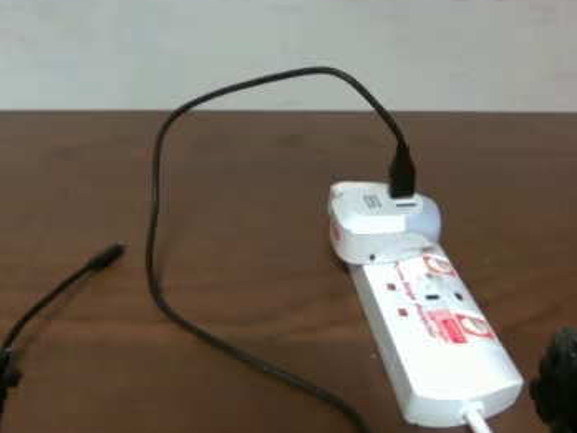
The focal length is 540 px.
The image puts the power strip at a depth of 27.4 centimeters.
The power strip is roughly 6.2 centimeters across.
